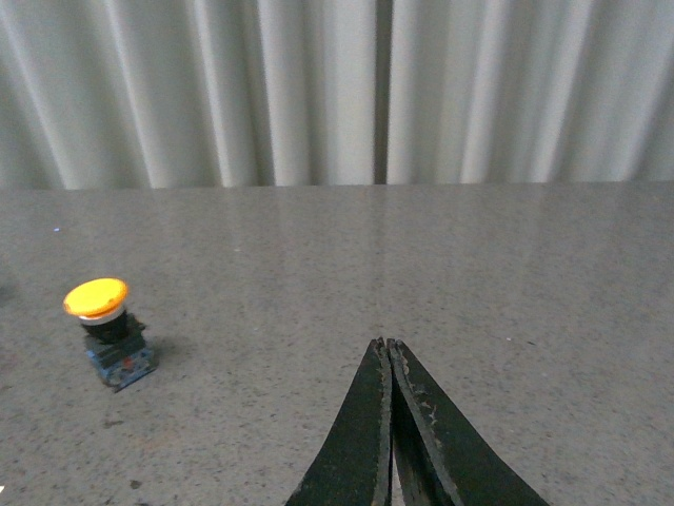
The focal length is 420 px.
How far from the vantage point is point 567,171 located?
2.215 feet

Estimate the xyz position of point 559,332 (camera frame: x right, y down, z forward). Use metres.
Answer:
(0.189, 0.063, 0.354)

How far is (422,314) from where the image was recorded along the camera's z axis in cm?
37.6

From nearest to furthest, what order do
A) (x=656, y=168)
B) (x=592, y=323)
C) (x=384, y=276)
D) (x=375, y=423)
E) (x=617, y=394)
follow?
(x=375, y=423) < (x=617, y=394) < (x=592, y=323) < (x=384, y=276) < (x=656, y=168)

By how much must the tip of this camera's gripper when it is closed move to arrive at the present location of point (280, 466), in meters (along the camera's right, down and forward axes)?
(-0.042, 0.104, 0.152)

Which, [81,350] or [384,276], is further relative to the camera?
[384,276]

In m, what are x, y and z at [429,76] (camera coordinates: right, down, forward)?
(0.130, -0.257, 0.590)

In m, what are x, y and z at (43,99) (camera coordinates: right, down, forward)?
(-0.408, -0.220, 0.577)

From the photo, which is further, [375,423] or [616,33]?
[616,33]

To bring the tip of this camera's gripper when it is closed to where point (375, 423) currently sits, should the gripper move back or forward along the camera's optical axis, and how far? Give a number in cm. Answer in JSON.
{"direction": "back", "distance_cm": 3.0}

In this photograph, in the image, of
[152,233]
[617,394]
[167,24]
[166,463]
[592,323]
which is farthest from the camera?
[167,24]

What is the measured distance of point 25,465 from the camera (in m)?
0.254

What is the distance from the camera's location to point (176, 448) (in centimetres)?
26.3

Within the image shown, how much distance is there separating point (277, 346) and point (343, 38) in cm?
42.9

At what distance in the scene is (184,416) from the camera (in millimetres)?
284

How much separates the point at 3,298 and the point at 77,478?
24.6 cm

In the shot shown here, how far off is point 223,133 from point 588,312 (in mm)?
514

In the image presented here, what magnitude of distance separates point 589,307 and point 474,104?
1.140 ft

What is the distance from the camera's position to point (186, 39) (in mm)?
581

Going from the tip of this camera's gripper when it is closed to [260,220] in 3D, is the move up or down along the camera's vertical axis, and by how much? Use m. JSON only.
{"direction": "up", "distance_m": 0.070}

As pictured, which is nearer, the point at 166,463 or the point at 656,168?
the point at 166,463

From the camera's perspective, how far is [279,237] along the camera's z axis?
50.0 centimetres

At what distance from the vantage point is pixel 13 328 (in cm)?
36.3

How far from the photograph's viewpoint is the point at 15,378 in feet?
1.028

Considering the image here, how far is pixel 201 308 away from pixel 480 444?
1.155ft

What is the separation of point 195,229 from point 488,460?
0.504 meters

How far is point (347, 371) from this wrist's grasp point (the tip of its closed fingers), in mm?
227
